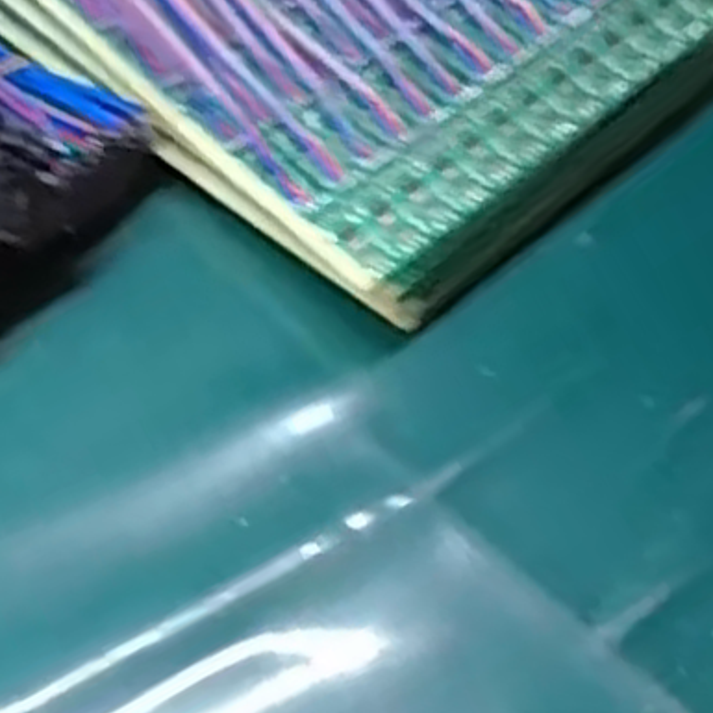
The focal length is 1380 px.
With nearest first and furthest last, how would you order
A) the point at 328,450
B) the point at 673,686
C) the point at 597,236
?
1. the point at 673,686
2. the point at 328,450
3. the point at 597,236

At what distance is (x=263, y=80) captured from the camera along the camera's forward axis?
406 mm

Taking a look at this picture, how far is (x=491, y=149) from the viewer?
15.72 inches

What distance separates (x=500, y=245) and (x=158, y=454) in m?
0.116

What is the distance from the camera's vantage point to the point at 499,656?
338 mm

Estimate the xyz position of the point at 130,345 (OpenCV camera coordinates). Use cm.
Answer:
(-6.5, -0.3, 39.7)

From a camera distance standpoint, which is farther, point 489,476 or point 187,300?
point 187,300

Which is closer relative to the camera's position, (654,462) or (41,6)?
(654,462)

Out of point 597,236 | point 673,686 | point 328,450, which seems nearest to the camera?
point 673,686

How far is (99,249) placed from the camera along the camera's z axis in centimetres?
42.1

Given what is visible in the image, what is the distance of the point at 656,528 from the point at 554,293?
80 mm

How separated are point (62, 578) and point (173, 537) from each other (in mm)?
30

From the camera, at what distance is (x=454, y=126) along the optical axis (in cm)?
40.4

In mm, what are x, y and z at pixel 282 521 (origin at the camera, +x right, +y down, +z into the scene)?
(-20, 43, 362)

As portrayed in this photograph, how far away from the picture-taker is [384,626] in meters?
0.343

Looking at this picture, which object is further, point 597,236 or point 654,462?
point 597,236

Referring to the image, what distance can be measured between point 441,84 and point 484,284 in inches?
2.41

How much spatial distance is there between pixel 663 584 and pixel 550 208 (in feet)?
0.391

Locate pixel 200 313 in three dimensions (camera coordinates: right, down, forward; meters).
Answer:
(-0.046, -0.013, 0.404)

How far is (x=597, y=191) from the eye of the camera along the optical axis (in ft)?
1.409

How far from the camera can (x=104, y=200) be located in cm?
42.3

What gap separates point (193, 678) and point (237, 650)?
0.042 ft

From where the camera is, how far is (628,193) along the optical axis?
427mm
